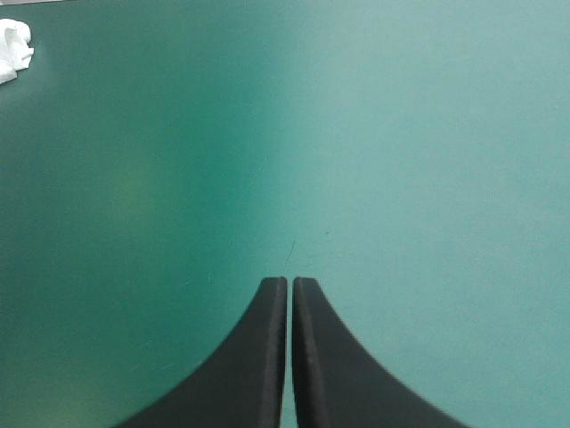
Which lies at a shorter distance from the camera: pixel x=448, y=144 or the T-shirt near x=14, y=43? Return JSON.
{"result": "pixel x=448, y=144"}
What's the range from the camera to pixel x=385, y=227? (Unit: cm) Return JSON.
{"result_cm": 43.7}
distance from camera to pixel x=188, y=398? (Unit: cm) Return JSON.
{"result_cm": 6.6}
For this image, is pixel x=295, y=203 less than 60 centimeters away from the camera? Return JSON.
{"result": true}
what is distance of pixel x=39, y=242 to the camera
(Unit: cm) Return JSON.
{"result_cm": 49.1}
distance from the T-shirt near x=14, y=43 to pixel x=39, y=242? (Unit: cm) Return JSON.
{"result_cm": 32.4}
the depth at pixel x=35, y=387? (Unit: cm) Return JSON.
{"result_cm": 41.2}
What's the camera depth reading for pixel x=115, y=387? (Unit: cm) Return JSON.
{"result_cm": 40.2}
